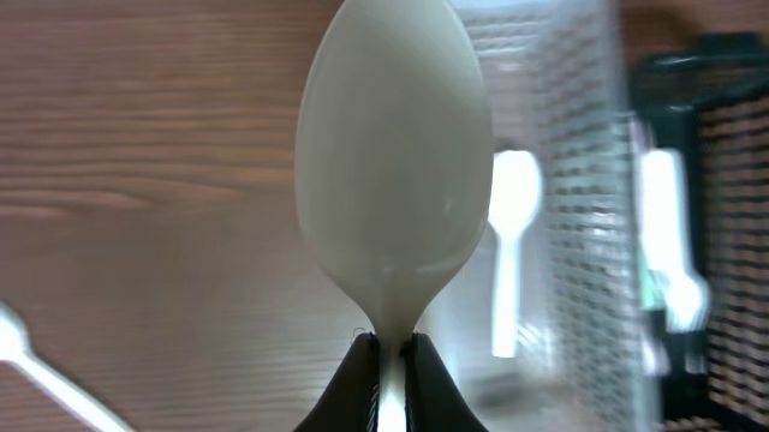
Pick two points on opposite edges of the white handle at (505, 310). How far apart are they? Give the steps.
Real size ≈ 9.9 cm
Opposite edges: (503, 357), (509, 241)
Size in the image = √((509 - 503)² + (357 - 241)²) = 116 px
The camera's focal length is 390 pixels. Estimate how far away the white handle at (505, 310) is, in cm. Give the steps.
Depth = focal length × real size / size in the image = 390 × 9.9 / 116 = 33.3 cm
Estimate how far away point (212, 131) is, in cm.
29.9
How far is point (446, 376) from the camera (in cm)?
7.1
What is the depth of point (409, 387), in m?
0.068
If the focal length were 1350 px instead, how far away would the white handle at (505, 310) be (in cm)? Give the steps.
Depth = focal length × real size / size in the image = 1350 × 9.9 / 116 = 115.2 cm
